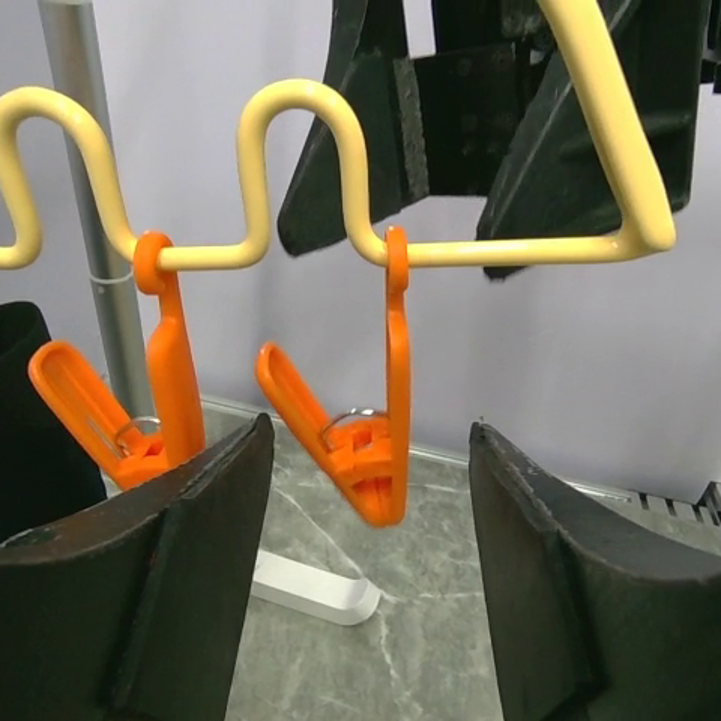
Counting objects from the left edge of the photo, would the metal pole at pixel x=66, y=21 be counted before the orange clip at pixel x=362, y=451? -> yes
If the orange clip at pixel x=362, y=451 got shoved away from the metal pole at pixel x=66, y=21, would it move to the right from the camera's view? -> yes
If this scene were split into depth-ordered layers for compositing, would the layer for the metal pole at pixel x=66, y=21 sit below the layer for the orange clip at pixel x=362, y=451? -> yes
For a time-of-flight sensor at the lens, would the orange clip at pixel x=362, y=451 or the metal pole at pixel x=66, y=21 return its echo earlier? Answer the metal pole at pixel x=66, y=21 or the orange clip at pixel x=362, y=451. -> the orange clip
